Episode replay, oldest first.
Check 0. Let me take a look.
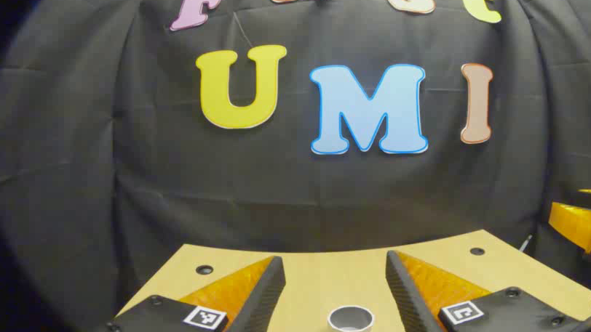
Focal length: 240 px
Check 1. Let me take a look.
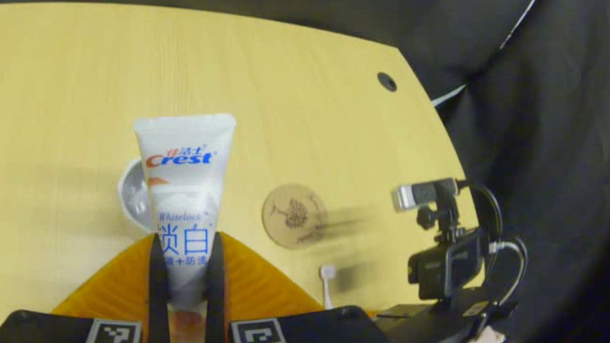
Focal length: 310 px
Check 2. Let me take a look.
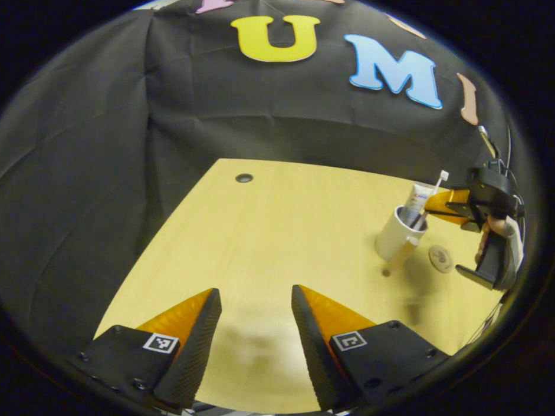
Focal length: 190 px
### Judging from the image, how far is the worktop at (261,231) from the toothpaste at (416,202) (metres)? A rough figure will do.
0.33 metres

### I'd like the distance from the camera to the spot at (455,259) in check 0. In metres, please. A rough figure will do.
0.61 metres

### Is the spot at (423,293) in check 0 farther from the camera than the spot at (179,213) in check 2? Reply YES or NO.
NO

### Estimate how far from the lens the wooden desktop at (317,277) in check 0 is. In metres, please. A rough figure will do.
0.64 metres

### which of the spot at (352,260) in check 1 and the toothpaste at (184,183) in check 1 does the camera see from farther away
the spot at (352,260) in check 1

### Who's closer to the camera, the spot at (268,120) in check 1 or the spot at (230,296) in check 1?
the spot at (230,296) in check 1

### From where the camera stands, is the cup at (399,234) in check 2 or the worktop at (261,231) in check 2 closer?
the cup

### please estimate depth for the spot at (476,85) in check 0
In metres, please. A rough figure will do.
0.70 metres

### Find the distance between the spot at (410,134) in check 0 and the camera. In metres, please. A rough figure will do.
0.77 metres

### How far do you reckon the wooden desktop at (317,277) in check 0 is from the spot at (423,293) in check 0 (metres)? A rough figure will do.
0.64 metres

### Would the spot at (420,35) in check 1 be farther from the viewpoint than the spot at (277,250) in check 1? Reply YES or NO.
YES

